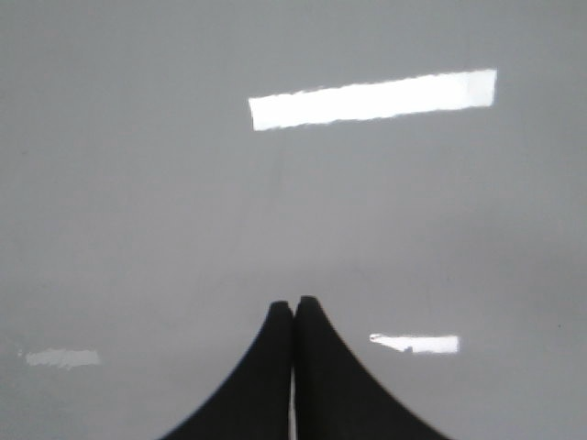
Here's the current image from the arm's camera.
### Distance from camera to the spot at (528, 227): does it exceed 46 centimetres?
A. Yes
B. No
B. No

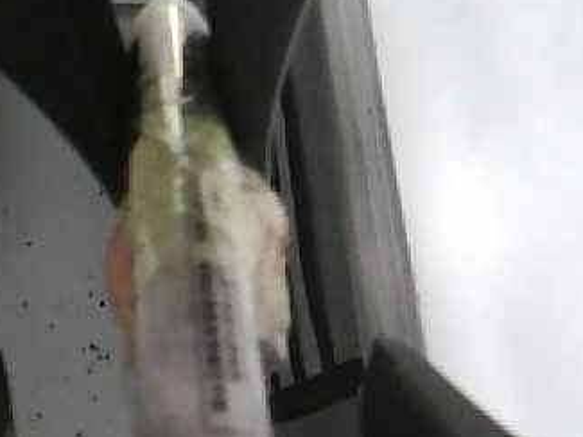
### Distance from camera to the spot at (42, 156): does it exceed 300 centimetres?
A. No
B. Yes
A. No

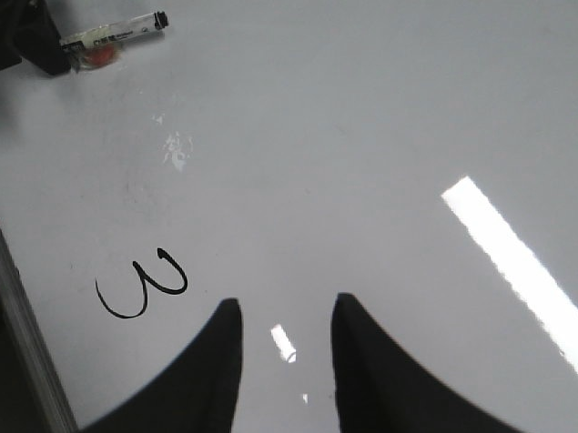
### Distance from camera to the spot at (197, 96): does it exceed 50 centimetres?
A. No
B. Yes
A. No

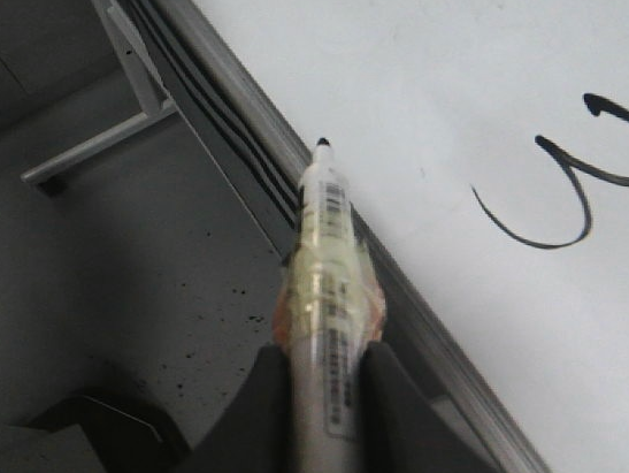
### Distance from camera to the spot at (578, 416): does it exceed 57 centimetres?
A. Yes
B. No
B. No

